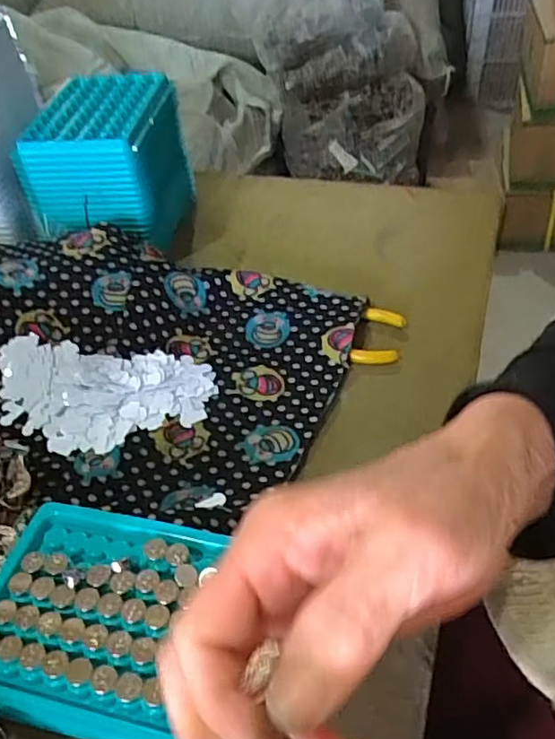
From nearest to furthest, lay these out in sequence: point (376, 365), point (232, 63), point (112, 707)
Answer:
point (112, 707)
point (376, 365)
point (232, 63)

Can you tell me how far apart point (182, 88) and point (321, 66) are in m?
0.35

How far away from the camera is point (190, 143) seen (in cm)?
156.0

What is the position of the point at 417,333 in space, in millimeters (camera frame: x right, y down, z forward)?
(98, -24, 449)

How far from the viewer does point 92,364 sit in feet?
1.36

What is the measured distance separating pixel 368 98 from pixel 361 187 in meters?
1.09

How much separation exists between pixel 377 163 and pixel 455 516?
156.0 centimetres

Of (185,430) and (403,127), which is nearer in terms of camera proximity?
(185,430)

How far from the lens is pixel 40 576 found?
0.905ft

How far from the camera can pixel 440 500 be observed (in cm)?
16.9

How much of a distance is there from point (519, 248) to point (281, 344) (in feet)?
5.08

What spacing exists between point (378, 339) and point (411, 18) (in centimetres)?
154.6

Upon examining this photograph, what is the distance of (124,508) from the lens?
0.34 m

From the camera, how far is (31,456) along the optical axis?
36.9 cm

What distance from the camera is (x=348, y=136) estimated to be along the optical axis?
61.34 inches

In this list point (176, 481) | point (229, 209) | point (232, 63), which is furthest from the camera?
point (232, 63)

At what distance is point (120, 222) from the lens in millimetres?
495

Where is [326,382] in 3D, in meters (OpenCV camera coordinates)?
(0.032, 0.010, 0.406)

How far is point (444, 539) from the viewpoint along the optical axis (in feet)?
0.52

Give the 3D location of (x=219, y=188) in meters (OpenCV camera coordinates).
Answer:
(-0.056, -0.167, 0.610)

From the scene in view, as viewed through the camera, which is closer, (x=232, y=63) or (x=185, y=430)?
(x=185, y=430)

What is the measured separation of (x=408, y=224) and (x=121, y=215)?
24.0 cm

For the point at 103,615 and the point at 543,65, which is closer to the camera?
the point at 103,615
